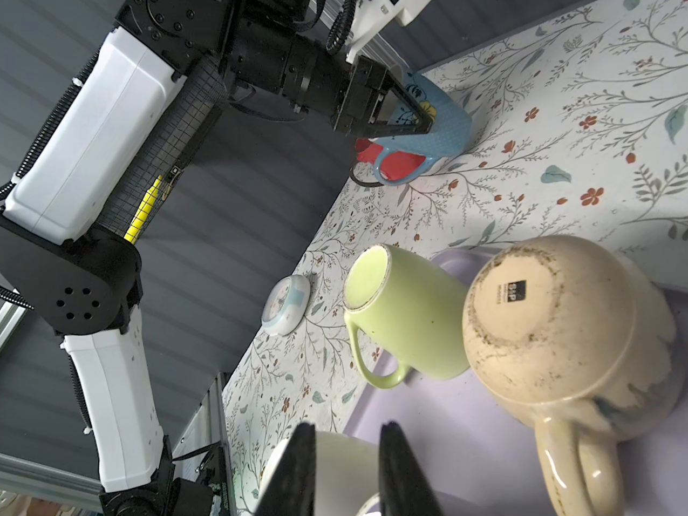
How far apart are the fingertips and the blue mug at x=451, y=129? 37.7 centimetres
